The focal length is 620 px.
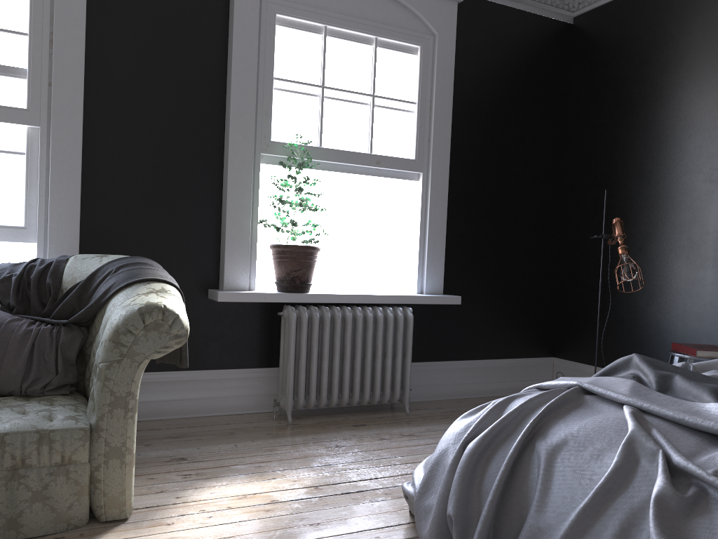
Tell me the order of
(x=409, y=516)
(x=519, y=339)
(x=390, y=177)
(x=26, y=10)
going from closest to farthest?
(x=409, y=516)
(x=26, y=10)
(x=390, y=177)
(x=519, y=339)

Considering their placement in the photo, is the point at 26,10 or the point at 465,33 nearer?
the point at 26,10

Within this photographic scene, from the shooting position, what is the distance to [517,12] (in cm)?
553

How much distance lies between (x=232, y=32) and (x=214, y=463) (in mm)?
2874

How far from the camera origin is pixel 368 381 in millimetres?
4629

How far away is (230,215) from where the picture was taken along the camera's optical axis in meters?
4.36

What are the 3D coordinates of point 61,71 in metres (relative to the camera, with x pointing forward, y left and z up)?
(3.85, 1.84, 1.30)

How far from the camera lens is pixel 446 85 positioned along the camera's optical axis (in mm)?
5087

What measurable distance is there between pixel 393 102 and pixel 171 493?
10.9ft

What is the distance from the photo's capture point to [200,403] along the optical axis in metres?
4.44

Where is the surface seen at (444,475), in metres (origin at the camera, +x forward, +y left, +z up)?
(2.37, -0.32, -0.74)

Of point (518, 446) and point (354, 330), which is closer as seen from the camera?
point (518, 446)

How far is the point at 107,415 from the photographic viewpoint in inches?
104

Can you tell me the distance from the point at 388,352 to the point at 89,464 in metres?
2.49

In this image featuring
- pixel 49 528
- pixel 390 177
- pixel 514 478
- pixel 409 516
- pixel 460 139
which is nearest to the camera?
pixel 514 478

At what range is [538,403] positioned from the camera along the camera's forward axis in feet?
8.09

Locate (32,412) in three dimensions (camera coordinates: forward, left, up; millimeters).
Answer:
(2726, 1431, -571)

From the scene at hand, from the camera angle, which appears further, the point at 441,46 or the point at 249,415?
the point at 441,46

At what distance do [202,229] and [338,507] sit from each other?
230 centimetres

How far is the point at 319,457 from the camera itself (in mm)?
3649

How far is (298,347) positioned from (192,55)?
2.17 m

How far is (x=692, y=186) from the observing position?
4690 millimetres

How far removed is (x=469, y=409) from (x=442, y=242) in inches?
54.3
